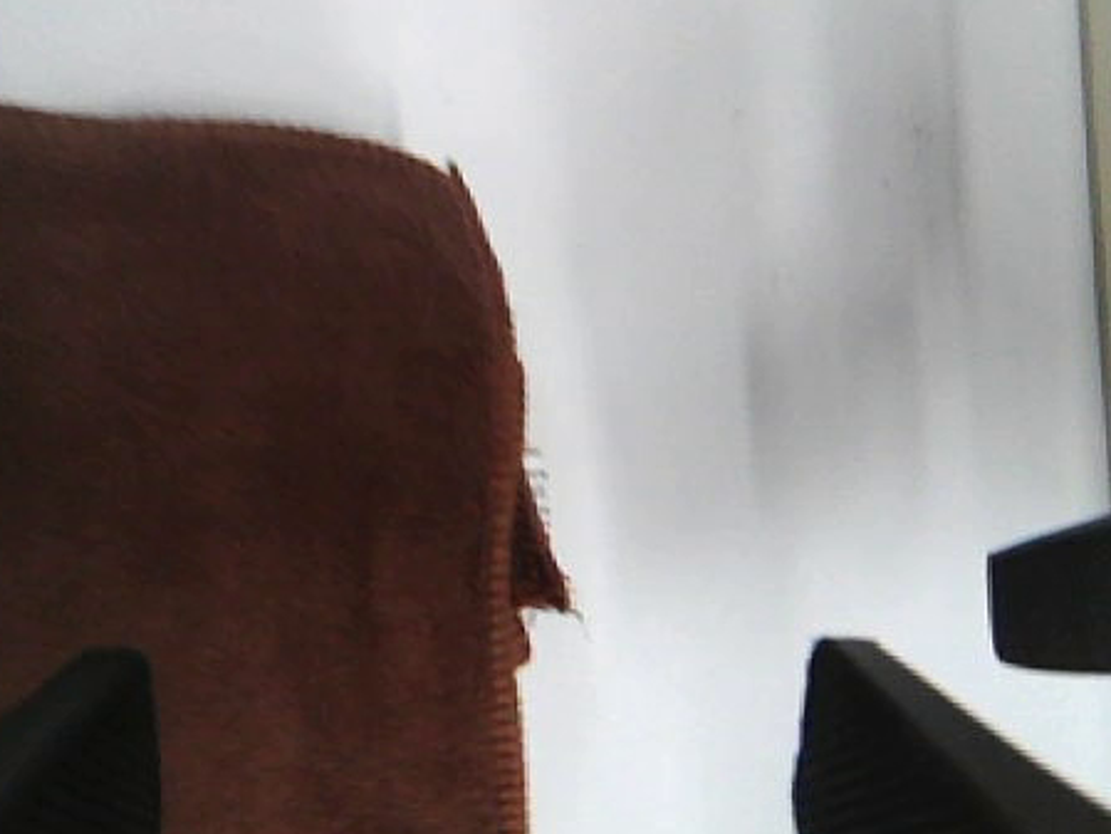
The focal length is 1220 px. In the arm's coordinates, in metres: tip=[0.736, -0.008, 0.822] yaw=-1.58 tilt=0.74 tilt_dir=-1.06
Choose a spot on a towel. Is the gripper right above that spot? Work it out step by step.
Towel: pixel (50, 384)
Going straight down, the gripper lands at: (100, 596)
Gap right in the picture ≈ -0.008 m
Gap up in the picture ≈ 0.033 m
Picture right, in the arm's axes = (cos(yaw), sin(yaw)) = (cos(-1.58), sin(-1.58)) = (-0.009, -1.000)
Picture up, in the arm's axes = (-sin(yaw), cos(yaw)) = (1.000, -0.009)
Move = gap right · picture right + gap up · picture up = -0.008 · (-0.009, -1.000) + 0.033 · (1.000, -0.009) = (0.033, 0.008) m
Goal = tip + move = (0.736, -0.008) + (0.033, 0.008) = (0.769, 0.000) m
Distance to move = √(0.033² + 0.008²) = 0.034 m
Lined up (within 0.02 m)? 0.034 ≥ 0.02, so no
